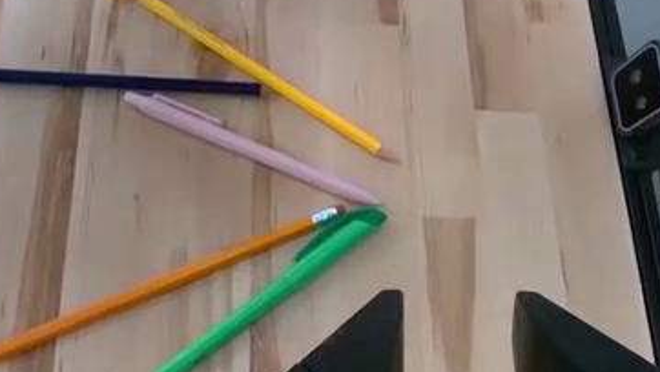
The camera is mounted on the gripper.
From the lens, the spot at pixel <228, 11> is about 0.370 metres away.
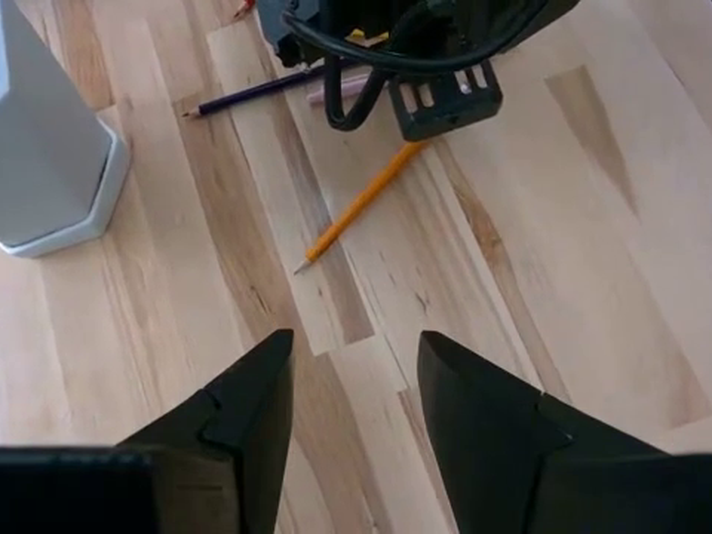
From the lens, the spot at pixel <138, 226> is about 0.358 metres away.
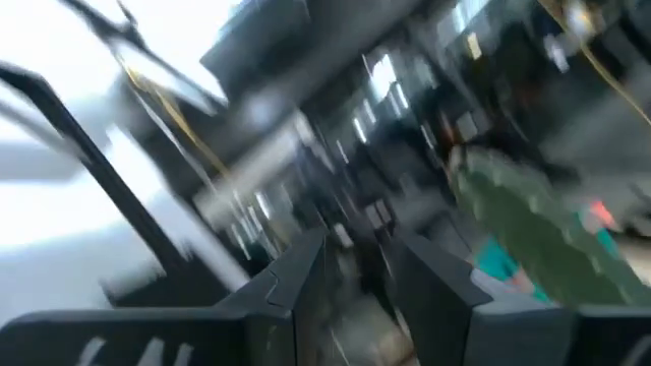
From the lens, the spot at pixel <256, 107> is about 1.556 metres away.
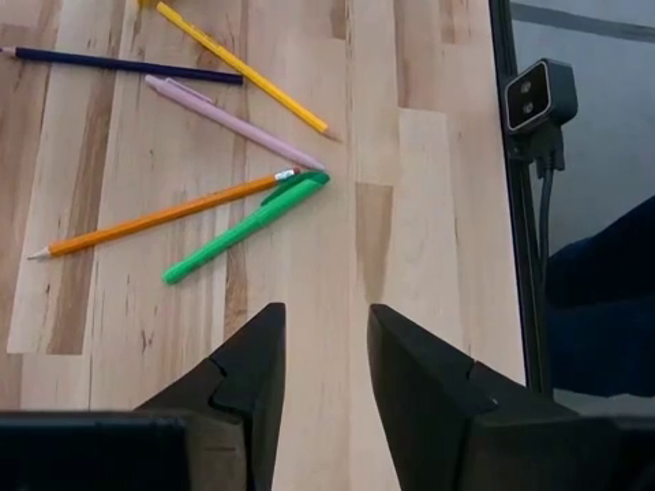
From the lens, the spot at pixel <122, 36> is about 0.325 metres away.
